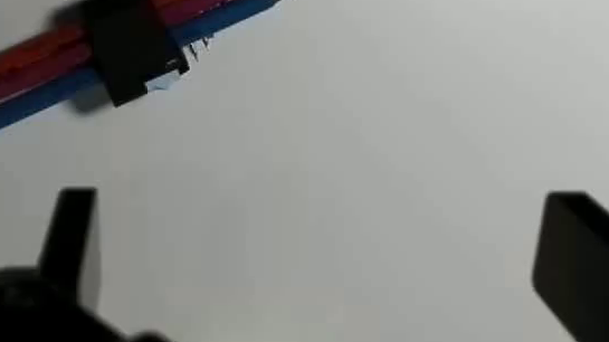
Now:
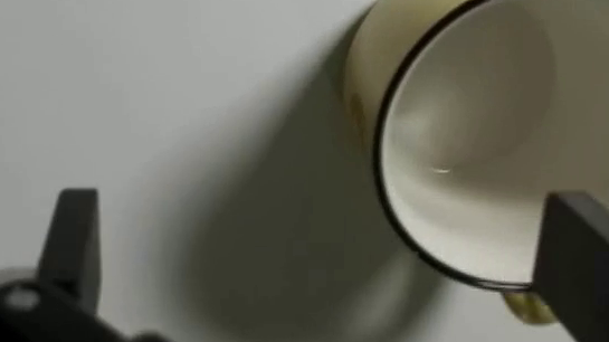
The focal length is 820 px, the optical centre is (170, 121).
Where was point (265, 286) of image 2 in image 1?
out of view
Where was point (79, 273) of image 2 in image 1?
on the gripper
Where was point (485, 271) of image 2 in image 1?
out of view
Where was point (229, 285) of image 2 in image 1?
out of view
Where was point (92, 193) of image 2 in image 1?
on the gripper
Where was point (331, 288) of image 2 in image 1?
out of view
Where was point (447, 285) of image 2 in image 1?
out of view
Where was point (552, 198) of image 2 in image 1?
on the gripper
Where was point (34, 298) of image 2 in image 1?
on the gripper
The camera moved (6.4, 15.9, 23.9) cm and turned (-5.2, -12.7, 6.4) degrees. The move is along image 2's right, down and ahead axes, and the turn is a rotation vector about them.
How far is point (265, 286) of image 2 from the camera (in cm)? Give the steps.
In image 1: out of view, so can't triangulate
Estimated depth ≈ 34.5 cm
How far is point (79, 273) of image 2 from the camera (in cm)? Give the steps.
In image 1: it moves with the camera, so can't triangulate
Estimated depth ≈ 12.7 cm
